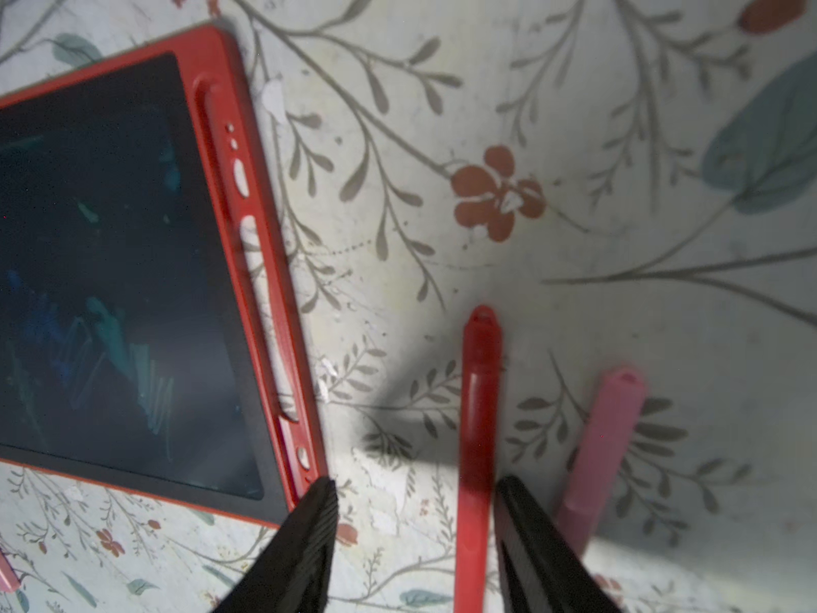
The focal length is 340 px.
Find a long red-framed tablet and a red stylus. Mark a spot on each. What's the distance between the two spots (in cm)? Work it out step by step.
Long red-framed tablet: at (111, 373), depth ≈ 12.9 cm
Red stylus: at (482, 333), depth ≈ 8.1 cm
Gap across the image ≈ 13.2 cm
Depth gap = 12.9 − 8.1 = 4.8 cm
Straight-line distance = √(gap across the image² + depth gap²) = √(13.2² + 4.8²) = 14.0 cm
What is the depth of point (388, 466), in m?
0.105
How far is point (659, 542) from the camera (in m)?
0.085
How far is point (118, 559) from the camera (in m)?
0.180
